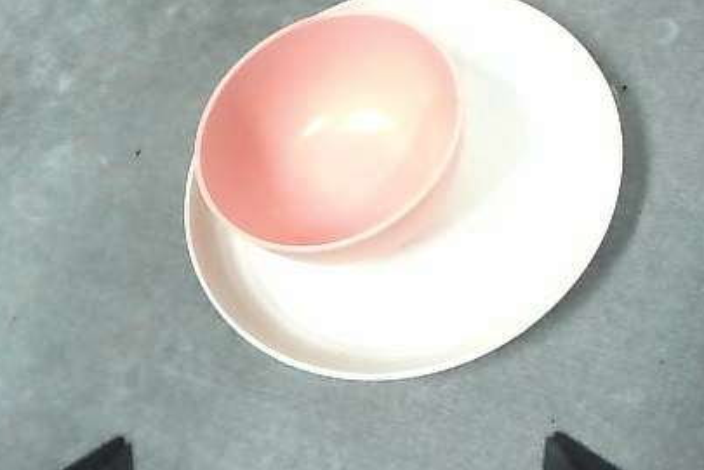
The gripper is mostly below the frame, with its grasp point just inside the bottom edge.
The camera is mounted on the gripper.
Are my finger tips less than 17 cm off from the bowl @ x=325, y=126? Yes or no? No
